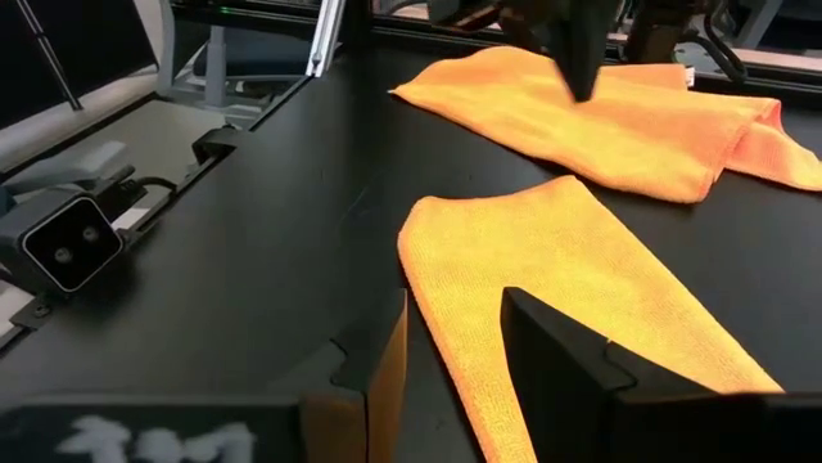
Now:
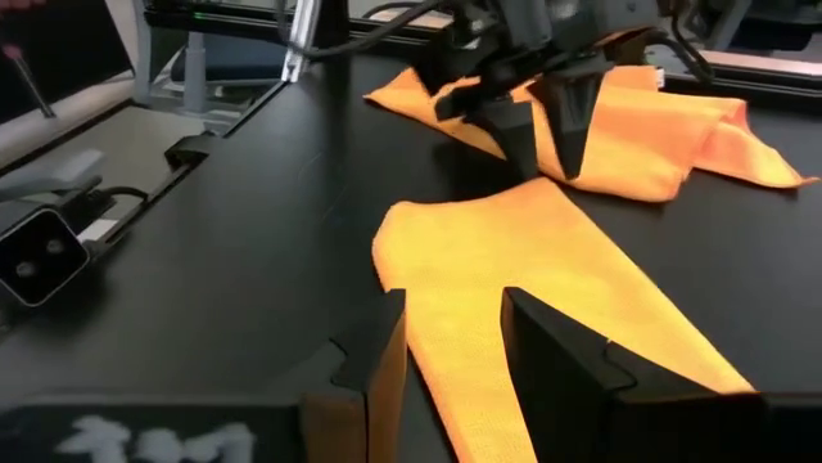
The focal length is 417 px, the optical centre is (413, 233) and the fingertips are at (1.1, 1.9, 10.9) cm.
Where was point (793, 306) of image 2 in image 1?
out of view
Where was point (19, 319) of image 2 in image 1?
[56, 303]
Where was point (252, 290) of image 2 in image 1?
[278, 282]
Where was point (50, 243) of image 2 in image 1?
[86, 231]
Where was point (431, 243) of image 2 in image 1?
[457, 239]
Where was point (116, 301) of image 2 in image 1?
[146, 291]
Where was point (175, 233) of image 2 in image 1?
[203, 224]
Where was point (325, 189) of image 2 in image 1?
[350, 183]
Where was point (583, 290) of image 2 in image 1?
[610, 289]
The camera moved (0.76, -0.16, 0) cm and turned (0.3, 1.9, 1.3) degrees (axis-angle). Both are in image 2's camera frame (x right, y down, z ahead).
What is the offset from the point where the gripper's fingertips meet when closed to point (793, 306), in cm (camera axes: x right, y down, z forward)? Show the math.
In image 1: out of view, so can't triangulate
Depth: about 25.4 cm
Right of the camera: about 23.4 cm
Down from the camera: about 4.5 cm
Offset = (right, down, depth) - fingertips = (23.4, 4.5, 25.4) - (1.1, 1.9, 10.9) = (22.3, 2.6, 14.5) cm
Would the fingertips close on that exact spot? no
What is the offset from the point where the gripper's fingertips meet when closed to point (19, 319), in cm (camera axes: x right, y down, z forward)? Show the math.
In image 1: (56, 303)
Lens distortion: small
With the camera's turn undone = (56, 303) rotated by (-0.3, -1.9, -1.3) degrees = (33, 316)
Shift in x = 33 - 19 = 14 px
Pixels from centre = 33 - 413 = -380 px
Depth = (focal length * move right - pixels from centre * move ahead) / shift = (417 * 0.76 - (-380) * 0) / 14 = (316.92 - 0) / 14 = 316.92 / 14 = 22.6 cm
Right of the camera: about -21.6 cm
Down from the camera: about 4.7 cm
Offset = (right, down, depth) - fingertips = (-21.6, 4.7, 22.6) - (1.1, 1.9, 10.9) = (-22.7, 2.8, 11.7) cm
Would the fingertips close on that exact spot? no
